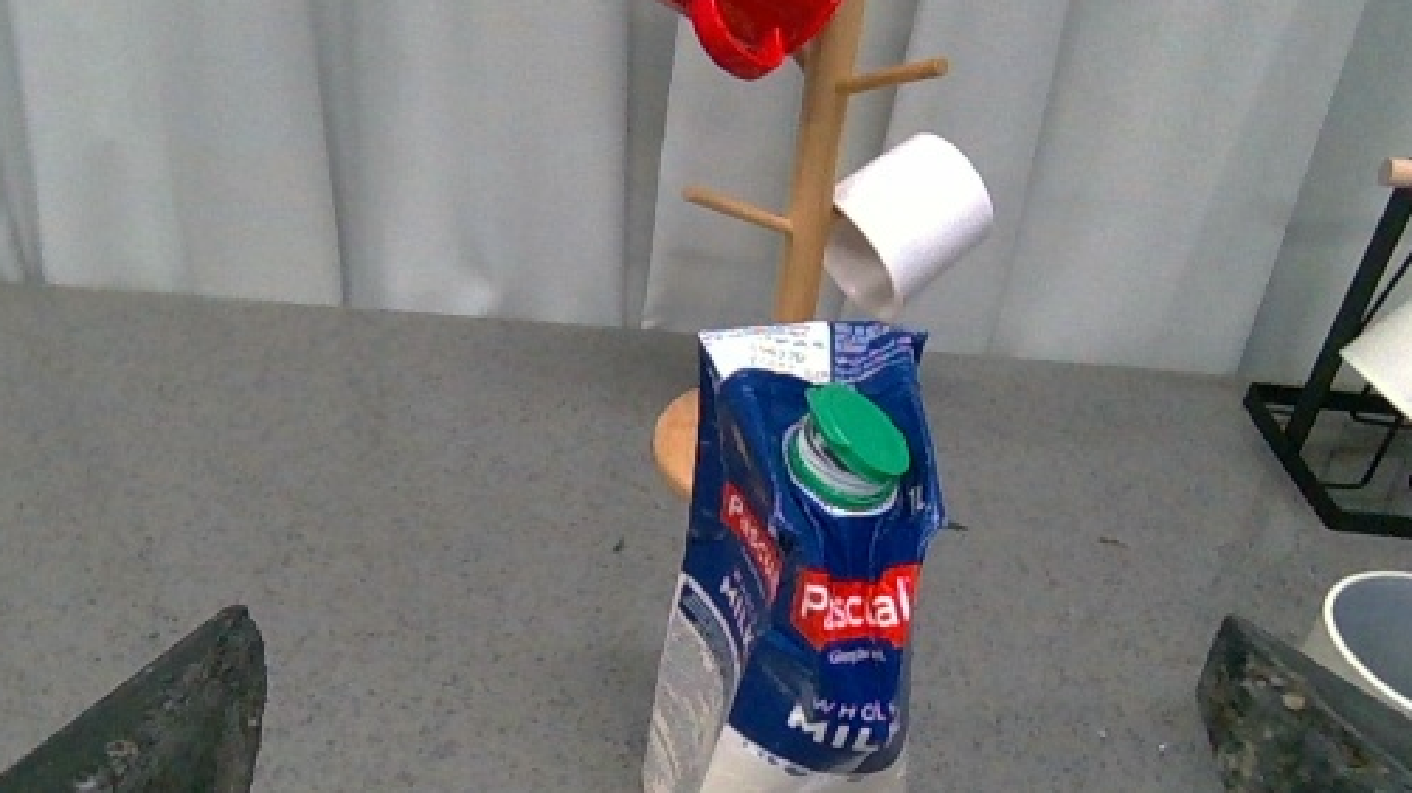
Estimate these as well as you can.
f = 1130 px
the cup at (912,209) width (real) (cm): 9
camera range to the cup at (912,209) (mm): 531
